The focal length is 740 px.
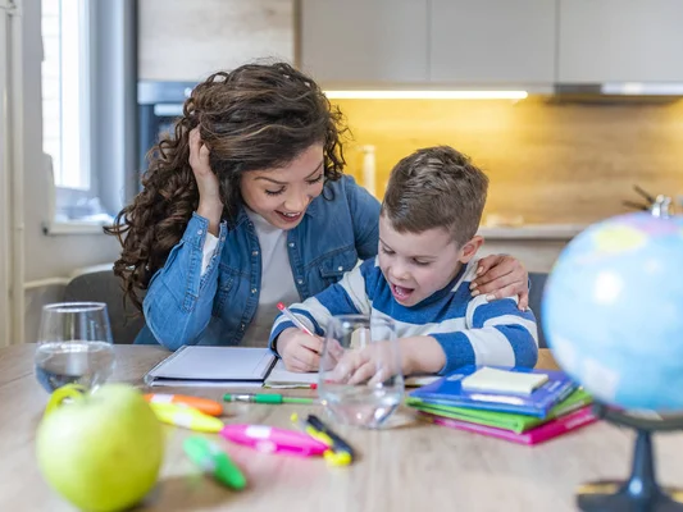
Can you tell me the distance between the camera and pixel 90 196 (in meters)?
2.74

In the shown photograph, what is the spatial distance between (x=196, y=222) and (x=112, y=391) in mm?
871

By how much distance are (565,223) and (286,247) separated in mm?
2034

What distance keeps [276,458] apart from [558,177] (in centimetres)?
290

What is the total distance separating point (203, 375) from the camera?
3.45 ft

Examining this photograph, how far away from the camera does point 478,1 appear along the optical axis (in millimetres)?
2990

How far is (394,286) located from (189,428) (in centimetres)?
58

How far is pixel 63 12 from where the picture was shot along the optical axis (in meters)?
2.56

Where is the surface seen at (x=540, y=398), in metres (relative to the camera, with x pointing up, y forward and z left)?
(-0.15, 0.79, -0.21)

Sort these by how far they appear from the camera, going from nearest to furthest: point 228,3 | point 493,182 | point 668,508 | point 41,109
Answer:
point 668,508 < point 41,109 < point 228,3 < point 493,182

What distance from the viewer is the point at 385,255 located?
128 cm

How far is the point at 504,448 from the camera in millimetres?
741

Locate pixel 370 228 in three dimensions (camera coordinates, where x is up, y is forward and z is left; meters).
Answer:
(0.07, 1.76, -0.07)

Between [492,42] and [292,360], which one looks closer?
[292,360]

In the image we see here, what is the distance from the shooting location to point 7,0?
179 centimetres

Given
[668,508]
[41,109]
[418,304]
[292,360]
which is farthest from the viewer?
[41,109]

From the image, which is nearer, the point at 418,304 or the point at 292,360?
the point at 292,360

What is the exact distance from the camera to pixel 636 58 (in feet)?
9.82

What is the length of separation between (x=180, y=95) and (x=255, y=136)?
1609 millimetres

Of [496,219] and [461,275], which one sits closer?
[461,275]

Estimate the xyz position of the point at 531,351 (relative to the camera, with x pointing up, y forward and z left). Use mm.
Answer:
(-145, 1113, -287)

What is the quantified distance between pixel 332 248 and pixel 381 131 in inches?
69.9

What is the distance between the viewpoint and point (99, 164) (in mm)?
2827
